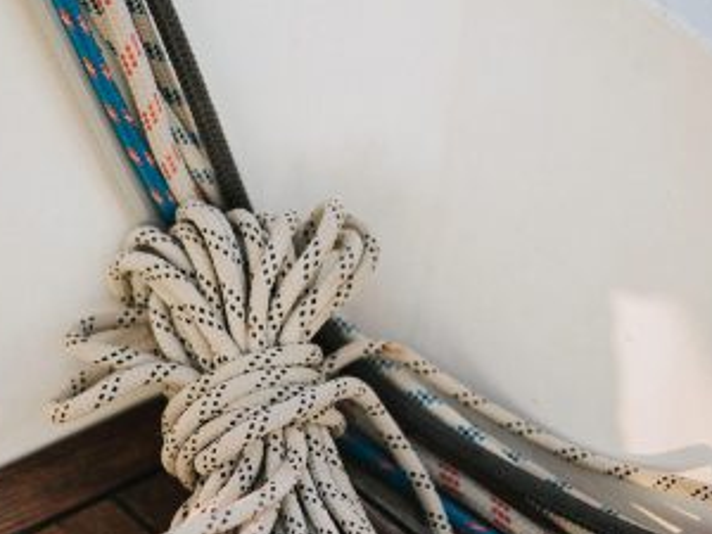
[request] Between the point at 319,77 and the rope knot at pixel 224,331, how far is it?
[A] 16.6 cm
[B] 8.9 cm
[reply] [A] 16.6 cm
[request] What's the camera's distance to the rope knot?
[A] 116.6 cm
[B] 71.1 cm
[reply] [A] 116.6 cm
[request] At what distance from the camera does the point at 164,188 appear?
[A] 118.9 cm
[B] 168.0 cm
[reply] [A] 118.9 cm
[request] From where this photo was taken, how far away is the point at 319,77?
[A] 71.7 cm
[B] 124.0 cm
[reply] [B] 124.0 cm
